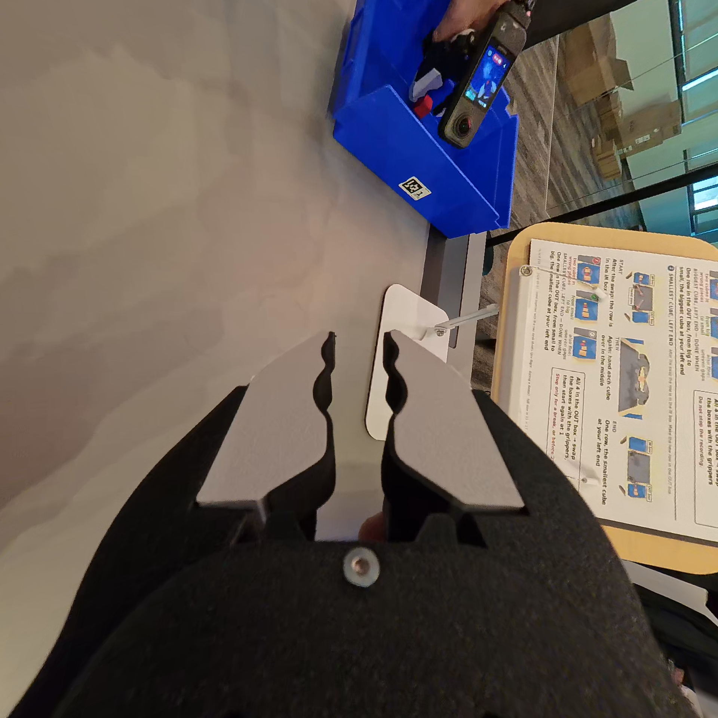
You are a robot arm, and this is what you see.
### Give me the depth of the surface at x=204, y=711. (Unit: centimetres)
3.6 cm

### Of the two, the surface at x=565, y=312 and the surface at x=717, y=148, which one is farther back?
The surface at x=717, y=148

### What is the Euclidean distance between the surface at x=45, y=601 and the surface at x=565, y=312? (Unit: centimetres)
50.3 cm

